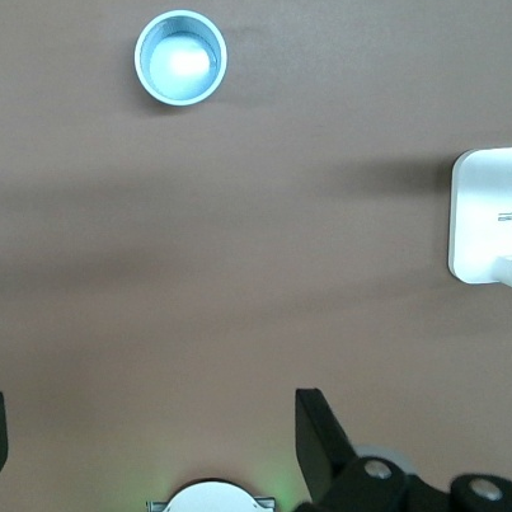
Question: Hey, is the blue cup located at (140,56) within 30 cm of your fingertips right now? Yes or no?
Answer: No

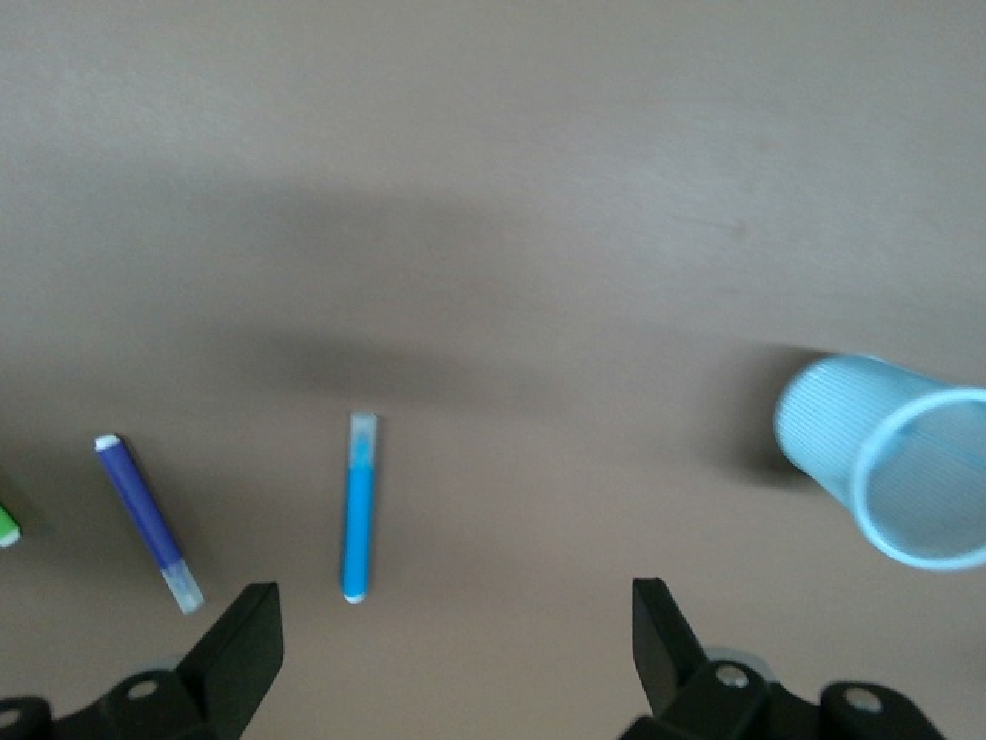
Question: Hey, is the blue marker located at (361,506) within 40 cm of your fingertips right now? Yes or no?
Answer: Yes

